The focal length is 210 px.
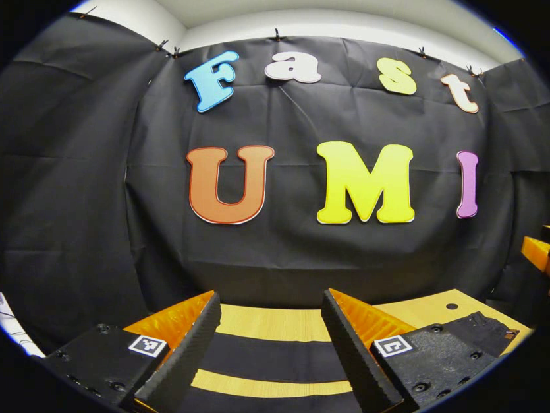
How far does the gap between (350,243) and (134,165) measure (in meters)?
0.876

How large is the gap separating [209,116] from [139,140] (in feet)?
1.043

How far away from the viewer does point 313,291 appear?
66.2 centimetres

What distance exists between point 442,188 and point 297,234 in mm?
630

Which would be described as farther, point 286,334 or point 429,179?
point 429,179

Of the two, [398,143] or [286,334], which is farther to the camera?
[398,143]

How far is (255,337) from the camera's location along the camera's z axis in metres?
0.459

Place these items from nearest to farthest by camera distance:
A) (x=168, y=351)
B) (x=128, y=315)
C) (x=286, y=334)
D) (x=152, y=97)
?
(x=168, y=351), (x=286, y=334), (x=128, y=315), (x=152, y=97)

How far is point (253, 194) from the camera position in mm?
704

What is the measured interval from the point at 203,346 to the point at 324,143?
694mm

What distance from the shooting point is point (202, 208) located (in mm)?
717

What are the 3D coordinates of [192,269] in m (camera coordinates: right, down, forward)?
(-0.304, 0.260, 0.698)

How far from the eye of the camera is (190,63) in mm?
787

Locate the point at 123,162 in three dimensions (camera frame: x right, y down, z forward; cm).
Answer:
(-61.5, -20.3, 68.0)

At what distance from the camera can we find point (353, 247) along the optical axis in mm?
648

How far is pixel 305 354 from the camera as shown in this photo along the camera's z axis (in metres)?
0.370

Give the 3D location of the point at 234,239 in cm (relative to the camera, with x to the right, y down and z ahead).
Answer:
(-13.9, 12.6, 70.0)

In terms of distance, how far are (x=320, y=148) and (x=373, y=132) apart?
22.1 centimetres

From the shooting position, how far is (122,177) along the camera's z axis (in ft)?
2.227

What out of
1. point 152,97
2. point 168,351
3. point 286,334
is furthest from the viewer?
point 152,97

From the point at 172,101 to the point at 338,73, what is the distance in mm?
740

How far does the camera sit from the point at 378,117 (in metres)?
0.662
